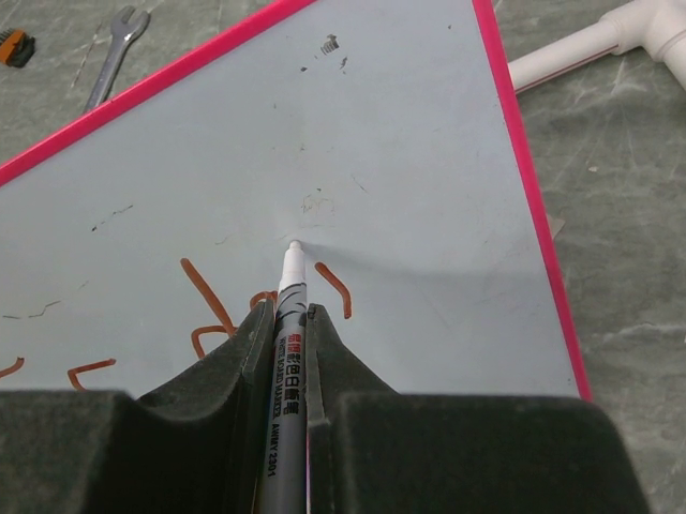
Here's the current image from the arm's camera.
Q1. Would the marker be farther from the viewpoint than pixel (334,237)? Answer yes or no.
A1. no

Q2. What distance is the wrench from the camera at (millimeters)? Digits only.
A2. 533

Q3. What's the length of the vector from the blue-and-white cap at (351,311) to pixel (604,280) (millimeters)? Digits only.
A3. not visible

